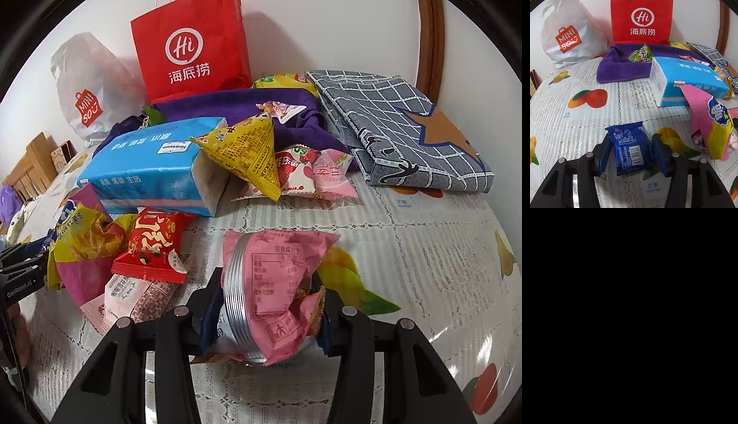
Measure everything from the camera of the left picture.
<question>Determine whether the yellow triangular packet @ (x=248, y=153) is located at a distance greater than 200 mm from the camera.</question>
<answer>No</answer>
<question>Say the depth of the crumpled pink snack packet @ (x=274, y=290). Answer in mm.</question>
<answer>~79 mm</answer>
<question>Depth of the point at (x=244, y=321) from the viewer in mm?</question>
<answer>~72 mm</answer>
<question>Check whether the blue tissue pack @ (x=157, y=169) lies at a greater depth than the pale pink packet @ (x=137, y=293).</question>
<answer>Yes</answer>
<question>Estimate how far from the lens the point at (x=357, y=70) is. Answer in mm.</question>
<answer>~360 mm</answer>
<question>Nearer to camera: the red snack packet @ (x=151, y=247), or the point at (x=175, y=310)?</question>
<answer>The point at (x=175, y=310)</answer>
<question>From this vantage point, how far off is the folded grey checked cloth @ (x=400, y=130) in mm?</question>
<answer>~219 mm</answer>
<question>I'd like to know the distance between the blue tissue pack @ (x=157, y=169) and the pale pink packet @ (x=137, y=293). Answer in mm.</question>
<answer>~85 mm</answer>
